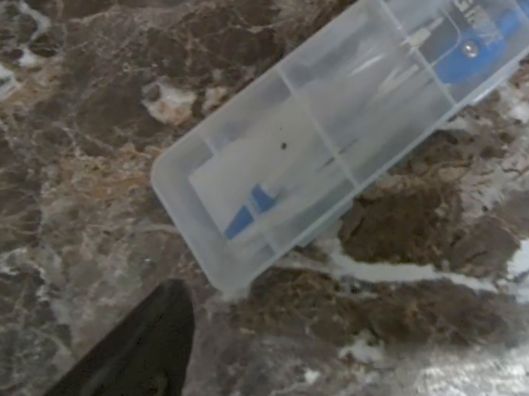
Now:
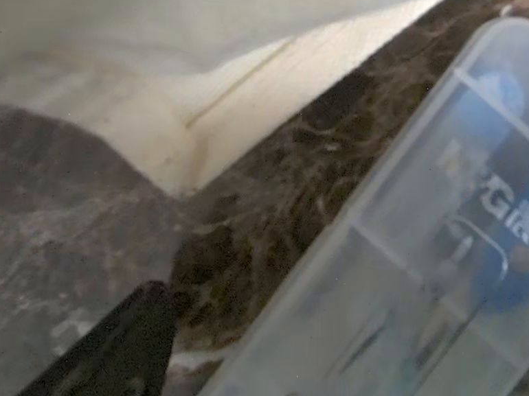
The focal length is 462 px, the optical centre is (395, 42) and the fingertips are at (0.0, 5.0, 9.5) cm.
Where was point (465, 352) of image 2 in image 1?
[424, 88]
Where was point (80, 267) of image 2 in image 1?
[169, 47]
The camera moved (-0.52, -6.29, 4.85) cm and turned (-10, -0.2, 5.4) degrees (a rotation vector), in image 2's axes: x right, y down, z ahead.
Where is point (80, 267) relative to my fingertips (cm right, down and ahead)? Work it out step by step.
Same point in image 1: (169, 47)
Lens distortion: small
Corrected for the turn = (169, 47) rotated by (10, 0.2, -5.4) degrees = (167, -13)
Parallax in y = -13 - 267 = -280 px
Pixels from centre = -13 - 42 = -55 px
Depth = (focal length * move down - pixels from centre * move ahead) / parallax = (462 * (-6.29) - (-55) * 4.85) / (-280) = (-2905.98 - (-266.75)) / (-280) = -2639.23 / (-280) = 9.4 cm
Right of the camera ~ -6.4 cm
Down from the camera ~ 4.3 cm
Offset = (right, down, depth) - fingertips = (-6.4, 4.3, 9.4) - (0.0, 5.0, 9.5) = (-6.4, -0.7, -0.1) cm
Would closing now pinch that exact spot? no
